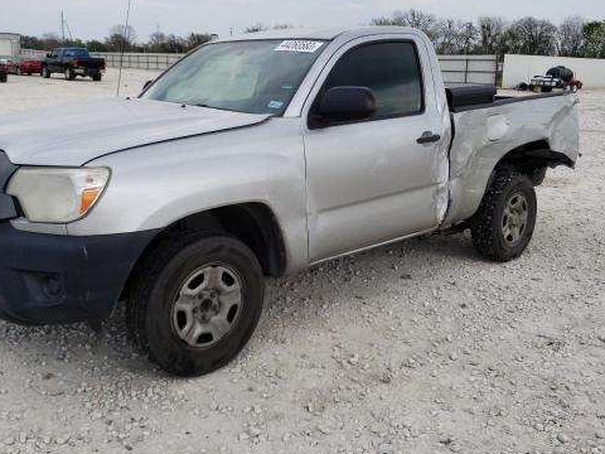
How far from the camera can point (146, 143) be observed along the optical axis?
3.00 meters

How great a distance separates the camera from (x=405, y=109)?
4.14 m

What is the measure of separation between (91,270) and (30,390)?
2.79 feet

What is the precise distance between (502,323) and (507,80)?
34541mm

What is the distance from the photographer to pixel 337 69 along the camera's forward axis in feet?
12.4

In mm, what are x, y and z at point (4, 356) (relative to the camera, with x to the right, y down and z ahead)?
(-1647, 713, 3488)

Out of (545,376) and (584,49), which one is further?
(584,49)

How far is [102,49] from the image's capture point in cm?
6137

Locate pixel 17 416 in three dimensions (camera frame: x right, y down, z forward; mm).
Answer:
(-1344, 892, 2982)

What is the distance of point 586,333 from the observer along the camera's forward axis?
13.2 feet

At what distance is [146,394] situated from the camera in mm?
3209

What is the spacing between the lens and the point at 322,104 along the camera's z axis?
137 inches

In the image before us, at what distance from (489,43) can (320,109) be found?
49.8m

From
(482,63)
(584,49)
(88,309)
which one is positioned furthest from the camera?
(584,49)

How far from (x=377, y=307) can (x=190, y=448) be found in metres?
1.86

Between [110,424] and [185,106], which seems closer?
[110,424]

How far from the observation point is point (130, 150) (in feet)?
9.65

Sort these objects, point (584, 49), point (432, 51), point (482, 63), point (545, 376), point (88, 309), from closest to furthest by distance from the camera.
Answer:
1. point (88, 309)
2. point (545, 376)
3. point (432, 51)
4. point (482, 63)
5. point (584, 49)

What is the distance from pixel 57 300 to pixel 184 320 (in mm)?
643

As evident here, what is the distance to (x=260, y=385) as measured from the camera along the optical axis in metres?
3.34

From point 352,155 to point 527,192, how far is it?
85.4 inches

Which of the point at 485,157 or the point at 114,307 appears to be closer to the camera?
the point at 114,307

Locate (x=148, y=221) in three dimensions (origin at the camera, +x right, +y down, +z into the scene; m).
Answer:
(-0.71, -0.03, 2.89)
